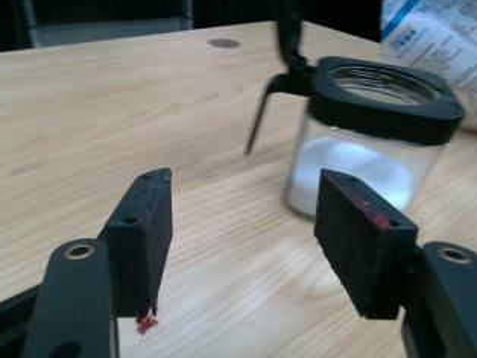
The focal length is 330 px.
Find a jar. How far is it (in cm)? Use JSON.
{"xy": [383, 117], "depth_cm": 15.5}
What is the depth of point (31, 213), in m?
0.200
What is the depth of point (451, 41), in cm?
27.3
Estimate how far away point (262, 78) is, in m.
0.399
